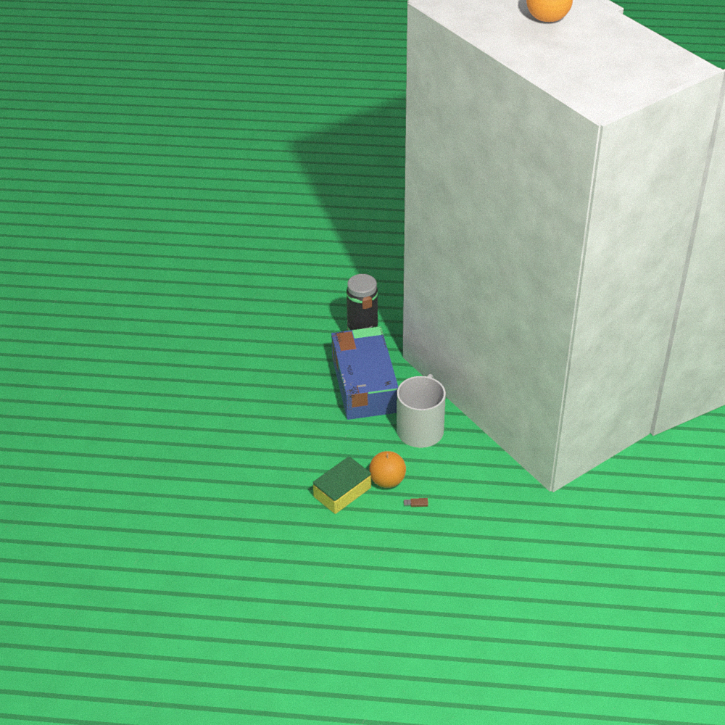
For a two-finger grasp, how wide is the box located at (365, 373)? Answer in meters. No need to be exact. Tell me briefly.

It measures about 0.1 m.

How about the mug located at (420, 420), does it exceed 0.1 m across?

no

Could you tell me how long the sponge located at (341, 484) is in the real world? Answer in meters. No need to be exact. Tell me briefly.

Looks like 0.1 m.

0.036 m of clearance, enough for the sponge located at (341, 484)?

no

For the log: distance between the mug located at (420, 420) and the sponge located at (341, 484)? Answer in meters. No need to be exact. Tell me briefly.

It comes to 0.2 m.

